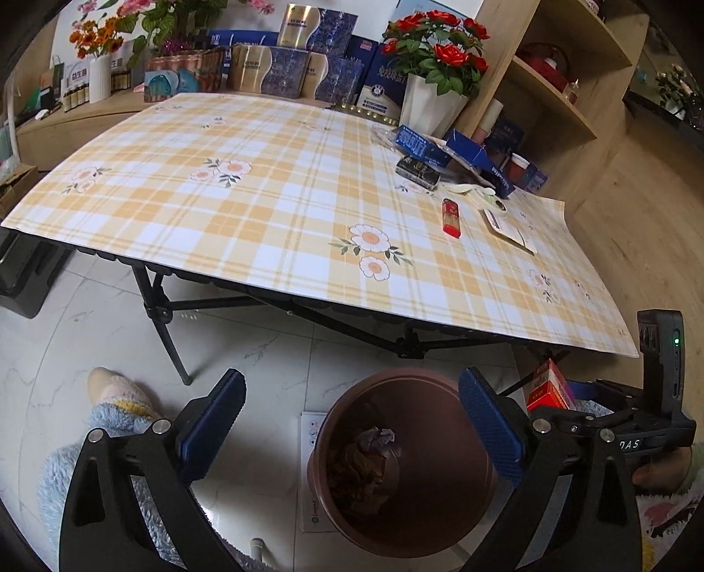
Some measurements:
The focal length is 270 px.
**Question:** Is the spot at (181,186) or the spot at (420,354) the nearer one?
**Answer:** The spot at (181,186)

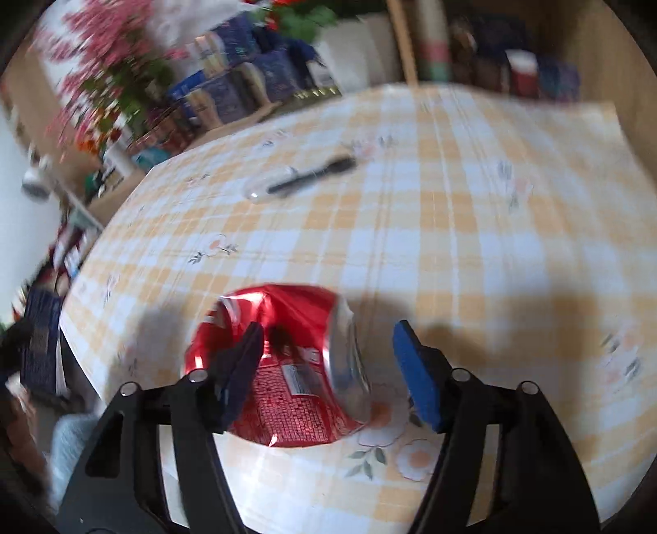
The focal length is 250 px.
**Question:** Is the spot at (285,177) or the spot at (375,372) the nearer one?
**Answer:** The spot at (375,372)

